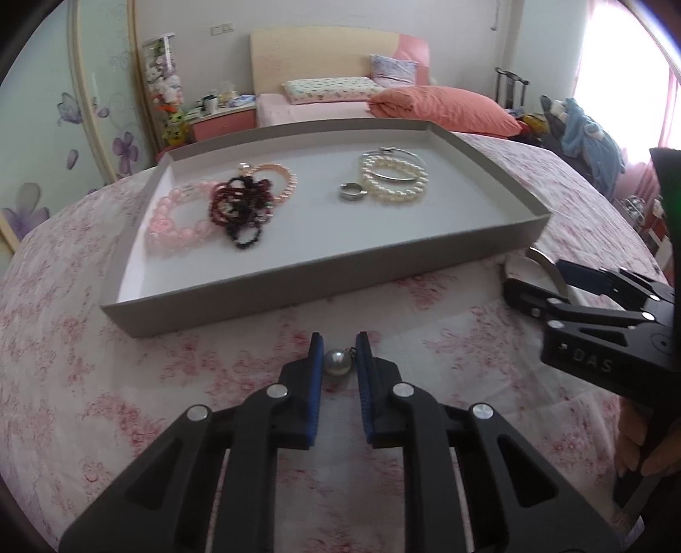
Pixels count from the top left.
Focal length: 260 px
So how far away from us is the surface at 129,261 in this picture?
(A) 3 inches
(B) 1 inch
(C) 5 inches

C

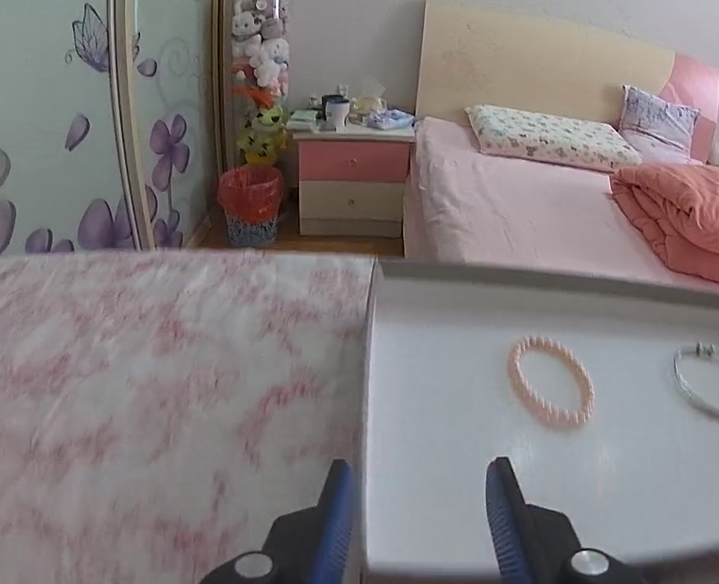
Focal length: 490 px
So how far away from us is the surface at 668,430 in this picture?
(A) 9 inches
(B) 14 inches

A

